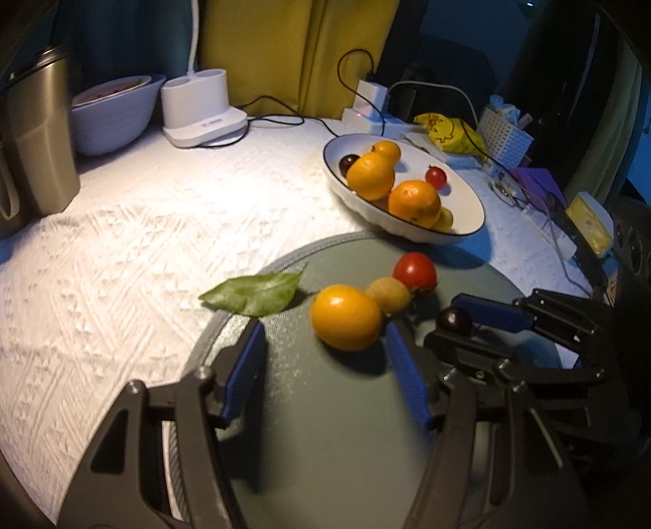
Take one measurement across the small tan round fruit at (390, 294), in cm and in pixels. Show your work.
True span ~ 2.3 cm
Endpoints: (377, 278), (403, 310)
Apparent span = sqrt((403 - 377)**2 + (310 - 278)**2) = 41 px
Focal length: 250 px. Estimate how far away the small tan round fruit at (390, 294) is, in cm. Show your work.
Distance = focal length * true span / apparent span = 250 * 2.3 / 41 = 14.0 cm
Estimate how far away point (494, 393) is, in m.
0.065
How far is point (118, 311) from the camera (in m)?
0.110
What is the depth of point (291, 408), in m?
0.105
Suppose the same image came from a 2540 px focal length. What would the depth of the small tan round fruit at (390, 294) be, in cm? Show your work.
Distance = focal length * true span / apparent span = 2540 * 2.3 / 41 = 142.5 cm
